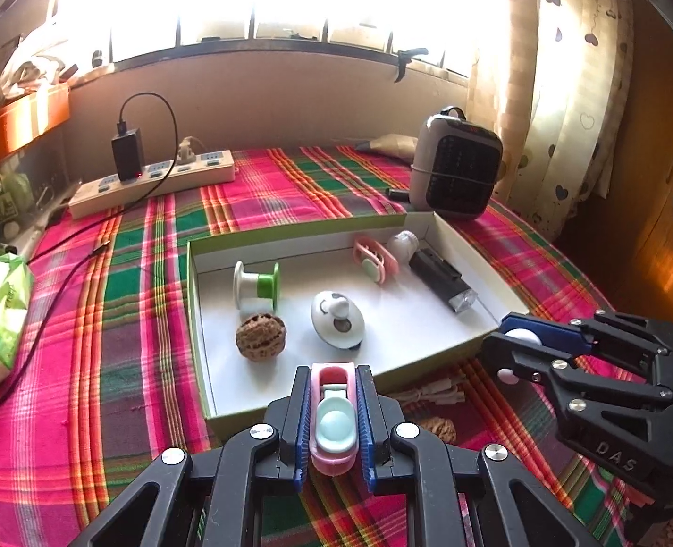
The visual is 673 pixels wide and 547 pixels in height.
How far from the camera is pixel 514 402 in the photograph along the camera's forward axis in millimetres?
173

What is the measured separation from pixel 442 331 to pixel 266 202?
233 mm

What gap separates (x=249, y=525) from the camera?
0.040 m

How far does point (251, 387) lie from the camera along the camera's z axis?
16.0 centimetres

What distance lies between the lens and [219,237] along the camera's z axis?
0.214 metres

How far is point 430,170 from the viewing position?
12.50 inches

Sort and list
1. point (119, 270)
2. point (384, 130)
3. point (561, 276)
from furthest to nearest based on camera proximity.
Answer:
1. point (384, 130)
2. point (561, 276)
3. point (119, 270)

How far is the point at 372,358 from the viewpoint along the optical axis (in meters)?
0.189

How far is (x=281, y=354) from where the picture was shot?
0.181m

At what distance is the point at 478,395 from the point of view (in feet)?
0.578

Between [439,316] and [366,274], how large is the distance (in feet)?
0.237

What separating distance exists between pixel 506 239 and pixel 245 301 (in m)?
0.354

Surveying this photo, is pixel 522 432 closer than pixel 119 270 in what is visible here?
Yes

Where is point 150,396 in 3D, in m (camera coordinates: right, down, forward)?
(-0.117, 0.074, 0.143)

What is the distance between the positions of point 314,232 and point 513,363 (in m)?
0.185

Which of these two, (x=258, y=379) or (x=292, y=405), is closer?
(x=292, y=405)

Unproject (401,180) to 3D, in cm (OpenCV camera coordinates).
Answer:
(10.6, -15.5, 45.5)

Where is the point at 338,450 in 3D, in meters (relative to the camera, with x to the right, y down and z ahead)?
(0.001, 0.060, 0.087)

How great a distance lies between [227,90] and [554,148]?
0.841 metres

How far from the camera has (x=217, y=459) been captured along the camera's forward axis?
0.205 ft

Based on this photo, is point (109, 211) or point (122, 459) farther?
point (109, 211)

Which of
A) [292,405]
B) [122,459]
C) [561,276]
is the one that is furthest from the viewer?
[561,276]

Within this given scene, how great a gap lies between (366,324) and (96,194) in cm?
38.4
